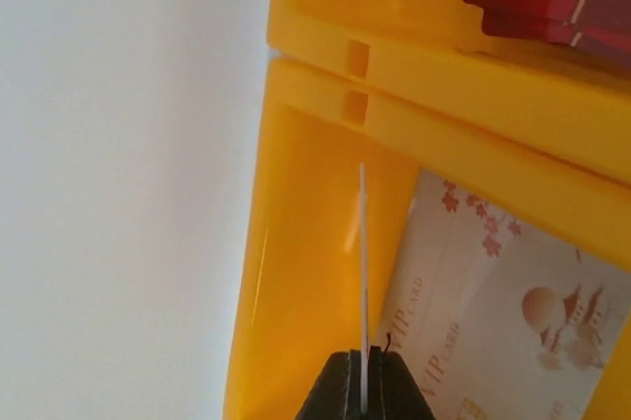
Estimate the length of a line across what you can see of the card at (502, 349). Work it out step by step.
Physical size ≈ 6.9 cm
Edges: (388, 292), (590, 393)
Size in the image = √((590 − 388)² + (393 − 292)²) = 226 px
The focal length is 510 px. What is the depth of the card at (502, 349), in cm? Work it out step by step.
Depth = focal length × physical size / size in the image = 510 × 6.9 / 226 = 15.6 cm
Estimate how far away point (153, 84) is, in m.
0.259
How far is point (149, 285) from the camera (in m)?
0.299
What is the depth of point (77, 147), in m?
0.246
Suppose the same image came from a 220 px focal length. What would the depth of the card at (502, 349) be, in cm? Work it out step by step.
Depth = focal length × physical size / size in the image = 220 × 6.9 / 226 = 6.7 cm
